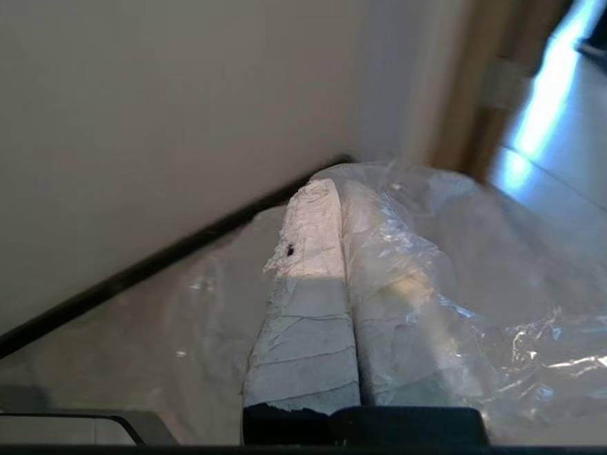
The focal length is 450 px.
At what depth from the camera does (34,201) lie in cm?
53.7

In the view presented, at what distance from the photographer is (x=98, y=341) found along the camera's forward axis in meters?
0.807

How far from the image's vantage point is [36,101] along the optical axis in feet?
1.341

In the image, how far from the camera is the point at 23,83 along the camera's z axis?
0.393 metres

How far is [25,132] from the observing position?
1.446ft

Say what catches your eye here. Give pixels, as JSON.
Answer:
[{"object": "trash bag", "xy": [535, 345]}]

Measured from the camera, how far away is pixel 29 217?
0.565 metres
